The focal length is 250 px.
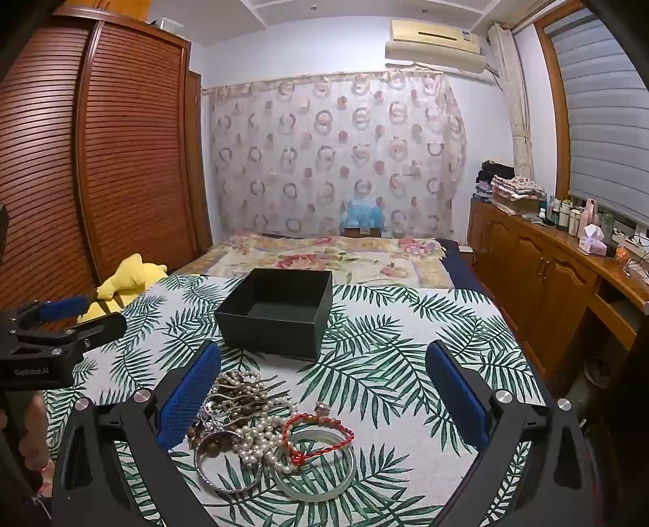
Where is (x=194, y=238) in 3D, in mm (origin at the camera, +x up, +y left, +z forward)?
(161, 800, 1397)

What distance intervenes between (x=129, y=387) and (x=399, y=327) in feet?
1.25

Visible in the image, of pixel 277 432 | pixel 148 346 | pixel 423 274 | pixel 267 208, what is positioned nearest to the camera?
pixel 277 432

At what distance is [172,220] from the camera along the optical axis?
1.19 metres

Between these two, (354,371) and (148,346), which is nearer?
(354,371)

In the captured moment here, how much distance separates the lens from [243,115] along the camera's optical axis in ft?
6.32

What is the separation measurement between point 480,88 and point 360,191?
156.5 centimetres

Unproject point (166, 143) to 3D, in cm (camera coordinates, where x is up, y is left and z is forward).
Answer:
(65.4, 84.6, 103.7)

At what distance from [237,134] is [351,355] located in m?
2.31

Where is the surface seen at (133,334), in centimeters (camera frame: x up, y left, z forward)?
(-11.4, 32.0, 31.5)

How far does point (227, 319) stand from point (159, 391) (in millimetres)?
228

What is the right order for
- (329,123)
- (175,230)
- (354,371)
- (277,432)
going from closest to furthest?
(277,432) < (354,371) < (175,230) < (329,123)

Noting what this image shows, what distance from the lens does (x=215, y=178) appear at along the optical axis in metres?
2.19

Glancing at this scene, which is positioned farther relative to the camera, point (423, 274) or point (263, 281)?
point (423, 274)

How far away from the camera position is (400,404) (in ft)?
0.71

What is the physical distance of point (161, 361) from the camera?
0.27 m

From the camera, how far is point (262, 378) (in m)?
0.26

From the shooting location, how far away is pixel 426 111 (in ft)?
5.59

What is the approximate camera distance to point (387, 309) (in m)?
0.37

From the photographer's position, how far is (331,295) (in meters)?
0.36

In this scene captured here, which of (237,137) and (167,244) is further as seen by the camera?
(237,137)

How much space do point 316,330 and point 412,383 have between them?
12.3 cm

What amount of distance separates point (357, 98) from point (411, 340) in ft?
6.91
